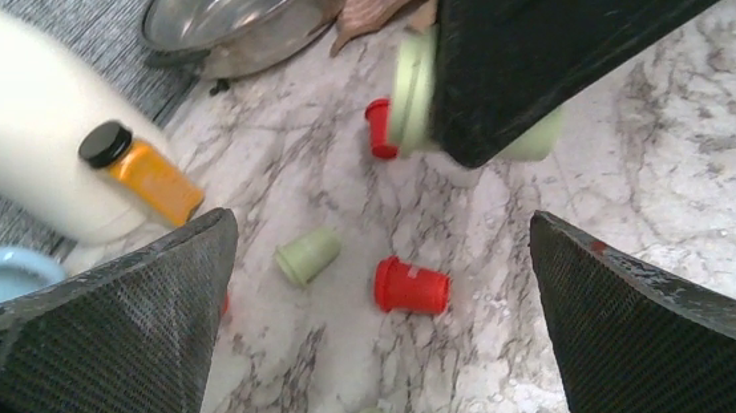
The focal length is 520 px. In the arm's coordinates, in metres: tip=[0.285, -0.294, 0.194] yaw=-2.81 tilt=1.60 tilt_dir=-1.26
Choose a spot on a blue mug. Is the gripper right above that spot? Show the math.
Blue mug: pixel (9, 272)
Where the gripper would land: (504, 409)
Gap right in the image ~ -0.393 m
Gap up in the image ~ 0.136 m
Image right, in the arm's axes = (cos(yaw), sin(yaw)) = (cos(-2.81), sin(-2.81)) = (-0.946, -0.326)
Image up, in the arm's axes = (-sin(yaw), cos(yaw)) = (0.326, -0.946)
Move = gap right * image right + gap up * image up = -0.393 * (-0.946, -0.326) + 0.136 * (0.326, -0.946) = (0.416, -0.001) m
Goal = tip + move = (0.285, -0.294) + (0.416, -0.001) = (0.701, -0.295) m
Distance to move = sqrt(0.416**2 + (-0.001)**2) = 0.416 m
Lined up (within 0.02 m)? 0.416 >= 0.02, so no
